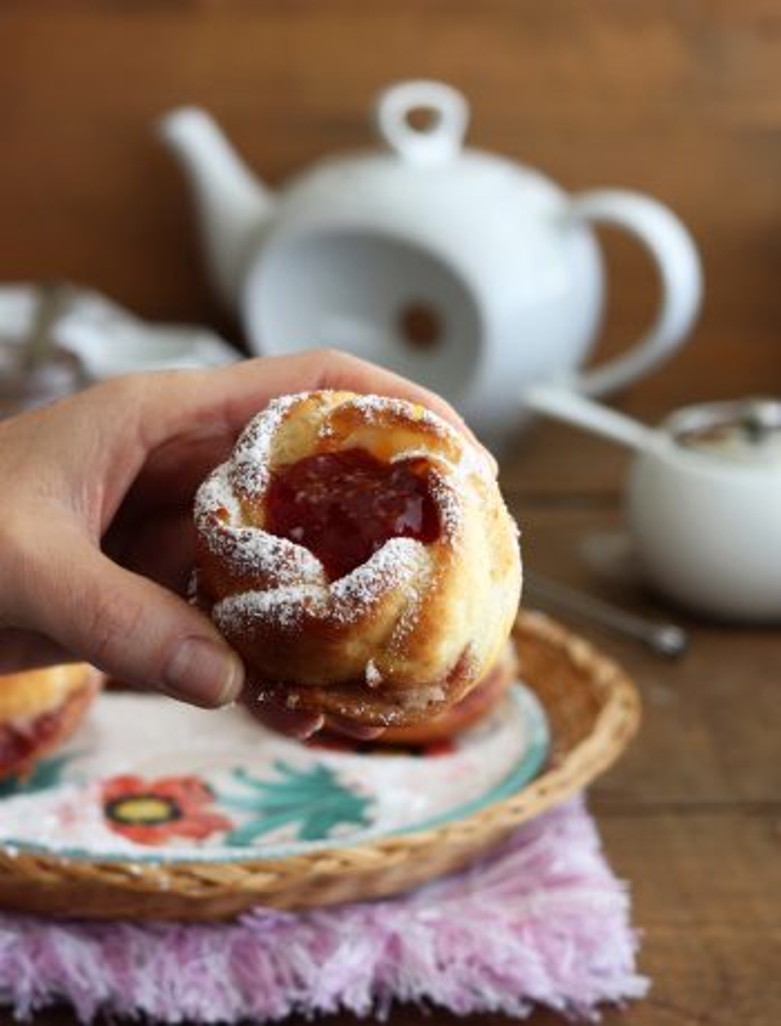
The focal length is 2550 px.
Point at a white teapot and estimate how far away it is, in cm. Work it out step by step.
Position in the image: (429, 259)
Opposite edges: (197, 201), (692, 317)
Apparent size = sqrt((692 - 197)^2 + (317 - 201)^2) = 508 px
Real size ≈ 22.2 cm
Distance = focal length * real size / apparent size = 2550 * 22.2 / 508 = 111.4 cm
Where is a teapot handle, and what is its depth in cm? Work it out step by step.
Position in the image: (670, 273)
Opposite edges: (641, 195), (648, 371)
Apparent size = sqrt((648 - 641)^2 + (371 - 195)^2) = 176 px
Real size ≈ 7.5 cm
Distance = focal length * real size / apparent size = 2550 * 7.5 / 176 = 108.7 cm
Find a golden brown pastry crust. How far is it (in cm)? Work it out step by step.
Position in the image: (384, 598)
Opposite edges: (237, 447), (474, 683)
Apparent size = sqrt((474 - 237)^2 + (683 - 447)^2) = 334 px
Real size ≈ 7.9 cm
Distance = focal length * real size / apparent size = 2550 * 7.9 / 334 = 60.3 cm
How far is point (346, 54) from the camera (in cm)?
123.2
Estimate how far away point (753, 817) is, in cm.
79.1
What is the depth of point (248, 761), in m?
0.768
